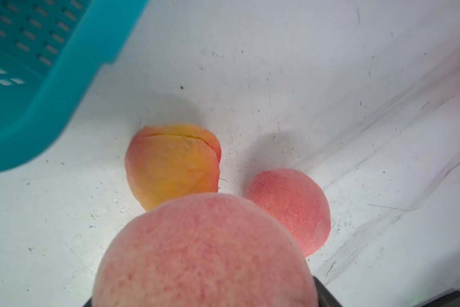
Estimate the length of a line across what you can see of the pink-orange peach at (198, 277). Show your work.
Physical span ≈ 6.4 cm
Edge pixels: (95, 277), (312, 277)
Span in the image = 312 − 95 = 217 px
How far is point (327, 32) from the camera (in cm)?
23.6
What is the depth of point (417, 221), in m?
0.320
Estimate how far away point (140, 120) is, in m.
0.197
